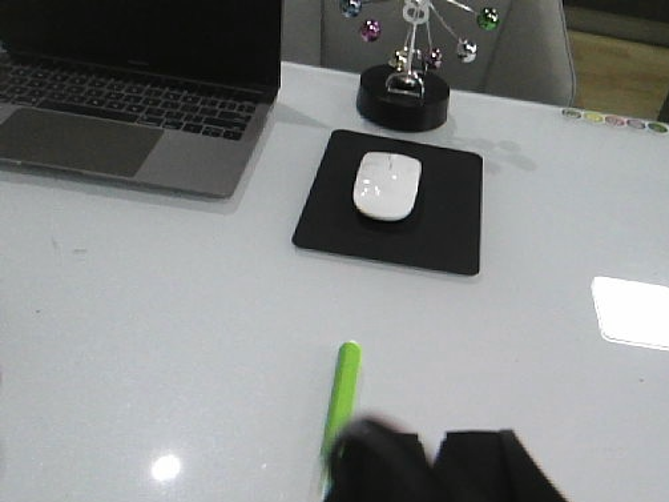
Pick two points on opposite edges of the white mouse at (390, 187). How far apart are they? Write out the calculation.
Actual size ≈ 5.8 cm
Edges: (355, 179), (416, 193)
Size in pixels = √((416 − 355)² + (193 − 179)²) = 63 px
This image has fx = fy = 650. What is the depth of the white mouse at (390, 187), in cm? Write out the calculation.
Distance from the camera = focal length × actual size / size in pixels = 650 × 5.8 / 63 = 59.8 cm
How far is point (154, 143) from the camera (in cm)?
62.0
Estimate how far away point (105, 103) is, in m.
0.655
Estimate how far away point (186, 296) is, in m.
0.498
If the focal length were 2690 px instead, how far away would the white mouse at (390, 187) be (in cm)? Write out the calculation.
Distance from the camera = focal length × actual size / size in pixels = 2690 × 5.8 / 63 = 247.7 cm
